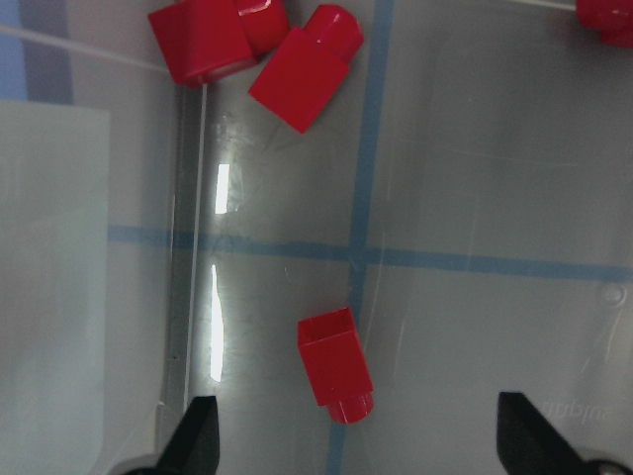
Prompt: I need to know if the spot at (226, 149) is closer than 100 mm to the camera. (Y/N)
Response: N

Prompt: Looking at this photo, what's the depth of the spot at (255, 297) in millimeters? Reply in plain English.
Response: About 265 mm from the camera.

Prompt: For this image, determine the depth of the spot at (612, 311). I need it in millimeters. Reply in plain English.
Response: 277 mm from the camera.

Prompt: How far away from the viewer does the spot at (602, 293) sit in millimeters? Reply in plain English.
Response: Close to 274 mm.

